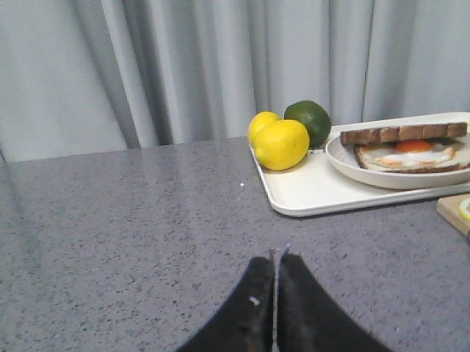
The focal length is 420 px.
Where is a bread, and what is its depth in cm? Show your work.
Pixel: (389, 134)
Endpoints: (340, 138), (467, 128)
Size in pixels = sqrt((467 - 340)**2 + (138 - 128)**2) = 127 px
Real size ~ 15.4 cm
Depth = focal length * real size / size in pixels = 420 * 15.4 / 127 = 50.9 cm
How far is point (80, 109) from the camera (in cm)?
65.3
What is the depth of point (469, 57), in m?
0.75
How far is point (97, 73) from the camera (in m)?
0.65
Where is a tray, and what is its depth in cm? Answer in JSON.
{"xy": [310, 189], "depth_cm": 49.8}
